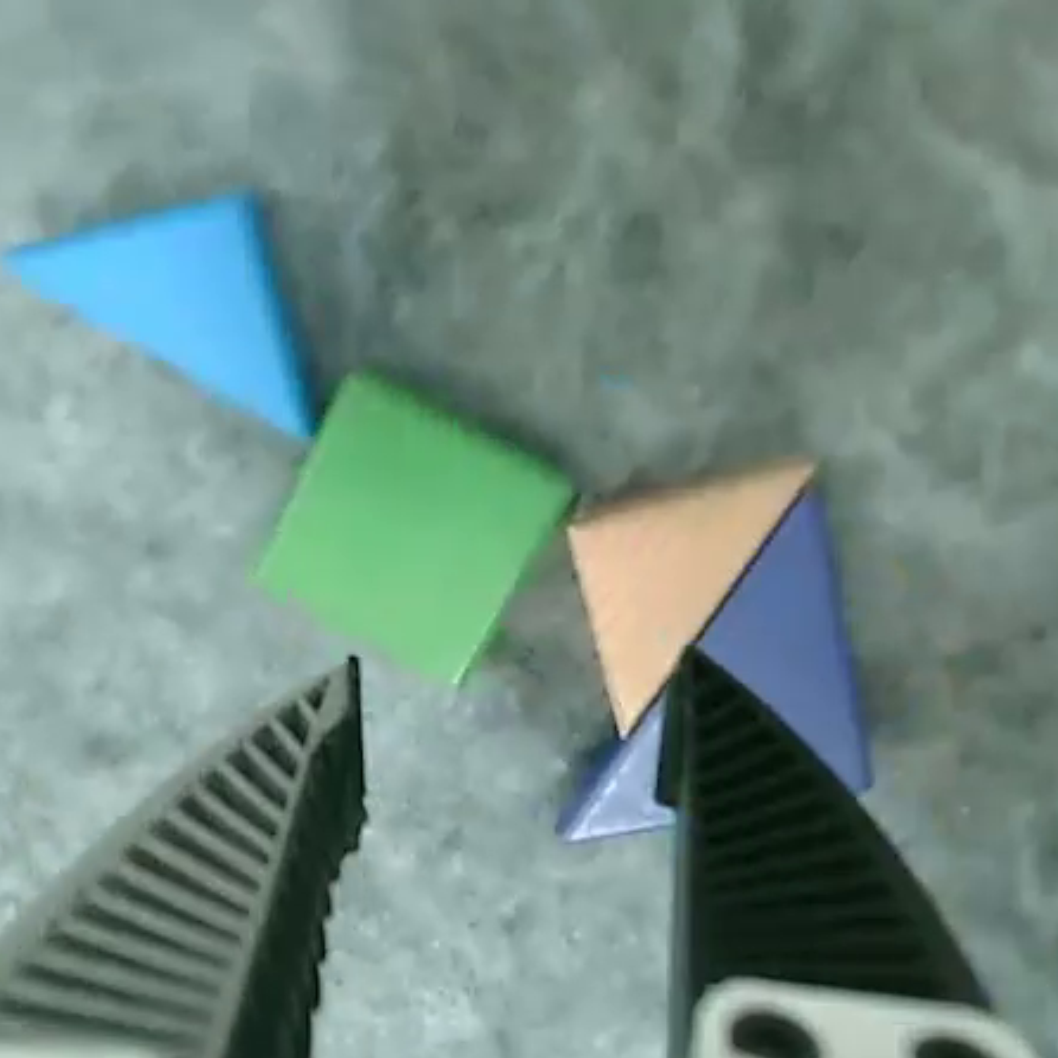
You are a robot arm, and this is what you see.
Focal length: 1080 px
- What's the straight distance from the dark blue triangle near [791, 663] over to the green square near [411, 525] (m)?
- 0.06 m or so.
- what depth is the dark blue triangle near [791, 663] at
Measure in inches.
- I'd say 6 in.
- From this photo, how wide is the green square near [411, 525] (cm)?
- About 3 cm, judging by the image.
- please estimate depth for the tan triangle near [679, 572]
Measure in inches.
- Maybe 6 in.
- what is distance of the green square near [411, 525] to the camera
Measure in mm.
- Depth: 147 mm.
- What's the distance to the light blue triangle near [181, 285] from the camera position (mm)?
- The camera is 137 mm from the light blue triangle near [181, 285].
